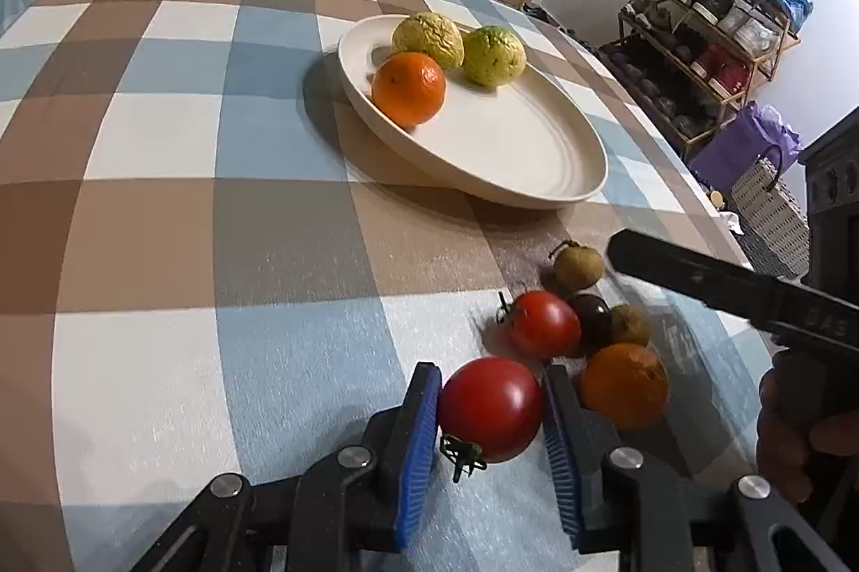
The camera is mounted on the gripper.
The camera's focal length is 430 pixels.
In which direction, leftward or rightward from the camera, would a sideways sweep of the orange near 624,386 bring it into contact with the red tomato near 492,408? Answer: leftward
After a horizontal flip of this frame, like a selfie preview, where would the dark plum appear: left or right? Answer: left
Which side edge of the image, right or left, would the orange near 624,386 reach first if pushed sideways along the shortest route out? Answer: right
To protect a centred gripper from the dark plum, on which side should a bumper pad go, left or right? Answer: right
